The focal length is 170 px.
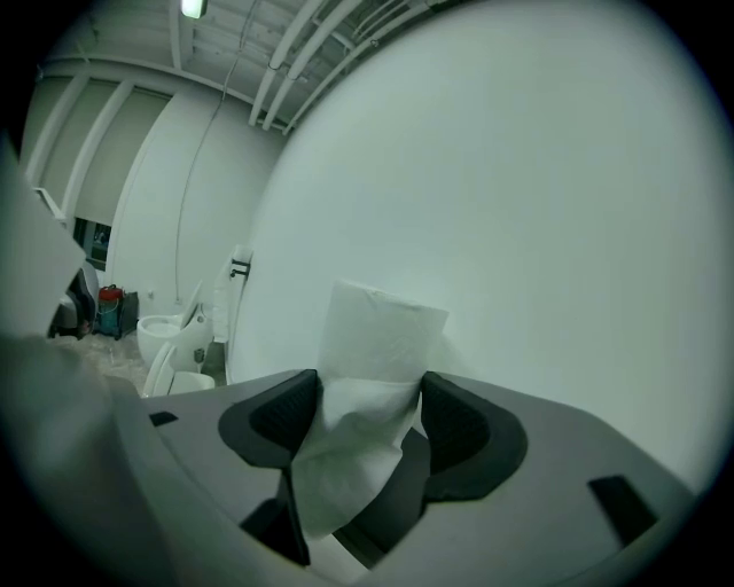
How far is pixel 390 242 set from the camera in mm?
189

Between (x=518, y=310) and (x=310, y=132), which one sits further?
(x=310, y=132)

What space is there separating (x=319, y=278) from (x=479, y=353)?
0.248 metres

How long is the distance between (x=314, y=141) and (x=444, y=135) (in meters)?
0.666

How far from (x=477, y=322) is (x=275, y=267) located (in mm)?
526

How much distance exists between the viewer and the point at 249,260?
92.7cm

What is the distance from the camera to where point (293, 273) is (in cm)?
37.5

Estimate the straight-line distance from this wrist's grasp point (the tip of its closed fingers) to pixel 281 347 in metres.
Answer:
0.314

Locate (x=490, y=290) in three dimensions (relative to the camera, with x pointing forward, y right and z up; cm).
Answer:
(11.2, 9.2, 0.0)

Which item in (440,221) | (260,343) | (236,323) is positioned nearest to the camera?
(440,221)

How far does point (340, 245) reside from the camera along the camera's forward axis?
0.258 m

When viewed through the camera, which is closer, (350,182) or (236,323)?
(350,182)

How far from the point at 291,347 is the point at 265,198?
1.445m

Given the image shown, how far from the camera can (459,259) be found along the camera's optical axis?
133 mm

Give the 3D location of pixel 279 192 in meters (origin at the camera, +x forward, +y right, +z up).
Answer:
(0.794, -0.464, 0.525)

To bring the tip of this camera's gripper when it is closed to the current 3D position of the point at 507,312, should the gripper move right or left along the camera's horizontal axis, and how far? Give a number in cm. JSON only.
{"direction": "right", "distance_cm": 10.6}

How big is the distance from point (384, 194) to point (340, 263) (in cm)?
11.4

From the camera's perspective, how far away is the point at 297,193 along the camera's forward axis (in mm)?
510

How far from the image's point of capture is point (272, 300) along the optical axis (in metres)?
0.452

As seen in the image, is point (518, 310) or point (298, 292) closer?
point (518, 310)

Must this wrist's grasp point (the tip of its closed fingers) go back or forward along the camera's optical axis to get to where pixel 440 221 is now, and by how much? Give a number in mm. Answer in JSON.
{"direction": "forward", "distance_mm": 43}

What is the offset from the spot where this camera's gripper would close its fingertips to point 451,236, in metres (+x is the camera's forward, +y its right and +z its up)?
(0.034, 0.082, 0.101)

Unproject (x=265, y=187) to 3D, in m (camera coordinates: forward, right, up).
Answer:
(1.596, -1.119, 1.143)

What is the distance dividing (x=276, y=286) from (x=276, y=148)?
2.196 metres

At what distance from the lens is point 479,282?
119 millimetres

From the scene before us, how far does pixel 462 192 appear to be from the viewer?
137 mm

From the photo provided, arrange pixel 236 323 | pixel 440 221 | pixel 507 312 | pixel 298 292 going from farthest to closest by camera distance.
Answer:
1. pixel 236 323
2. pixel 298 292
3. pixel 440 221
4. pixel 507 312
